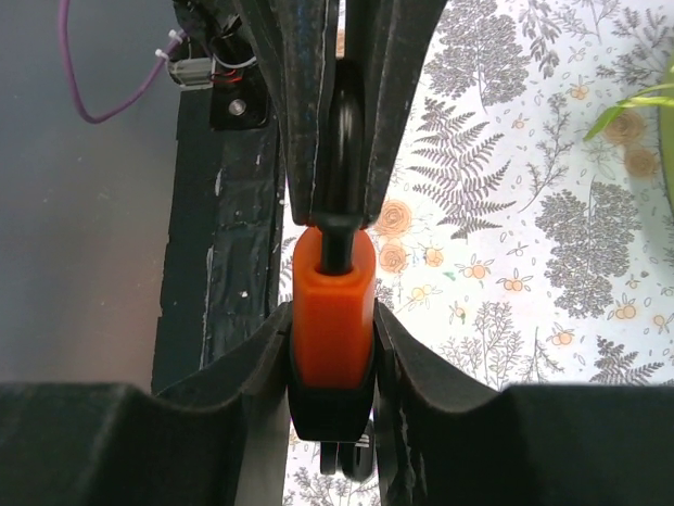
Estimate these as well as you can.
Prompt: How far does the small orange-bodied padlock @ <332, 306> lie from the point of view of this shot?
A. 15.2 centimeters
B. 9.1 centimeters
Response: B

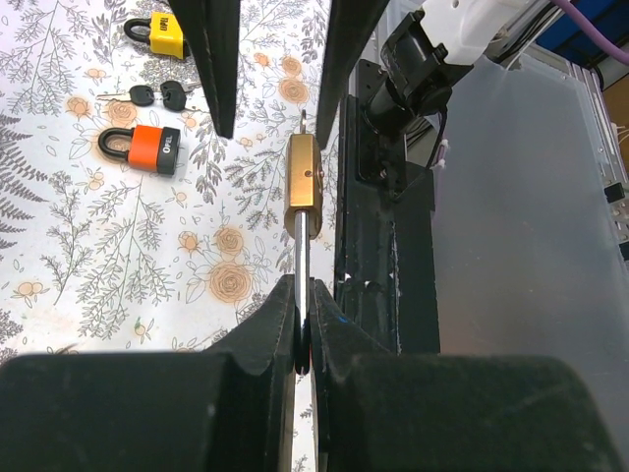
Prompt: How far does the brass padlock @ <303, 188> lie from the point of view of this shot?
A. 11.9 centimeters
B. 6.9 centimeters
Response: A

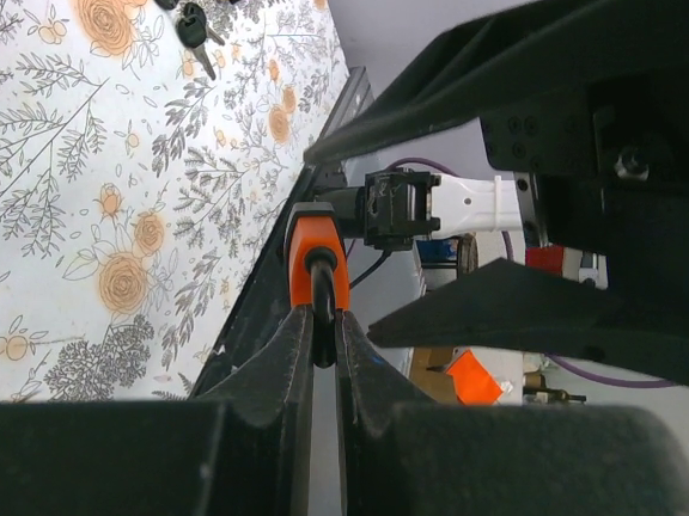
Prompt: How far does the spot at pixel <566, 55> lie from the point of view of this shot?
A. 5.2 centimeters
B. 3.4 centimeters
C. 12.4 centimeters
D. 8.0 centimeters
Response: C

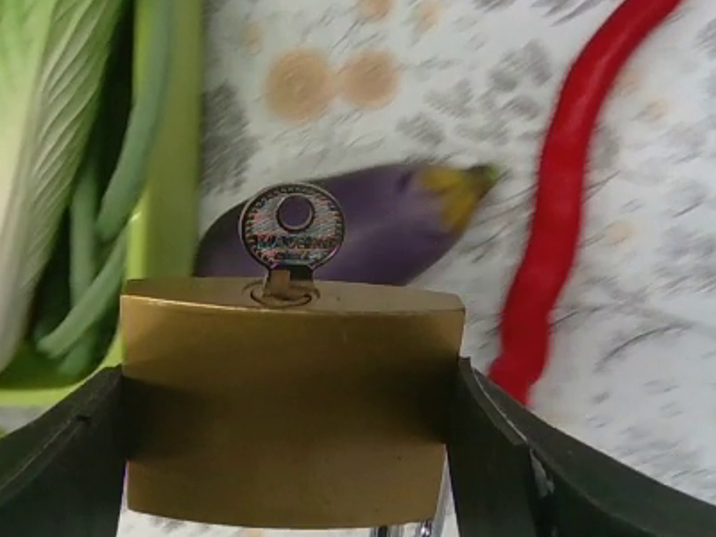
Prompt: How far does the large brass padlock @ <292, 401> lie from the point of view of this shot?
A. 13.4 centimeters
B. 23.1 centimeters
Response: A

